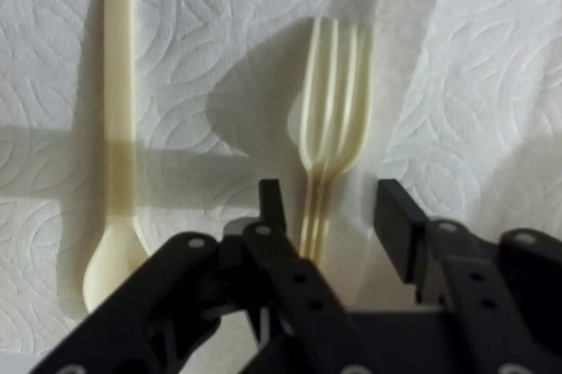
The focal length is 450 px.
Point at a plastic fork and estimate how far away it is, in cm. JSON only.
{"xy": [329, 150], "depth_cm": 16.5}
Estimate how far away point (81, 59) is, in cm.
16.7
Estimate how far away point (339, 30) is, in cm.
15.6
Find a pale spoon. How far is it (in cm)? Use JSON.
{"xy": [120, 129], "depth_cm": 17.1}
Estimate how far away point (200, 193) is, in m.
0.18
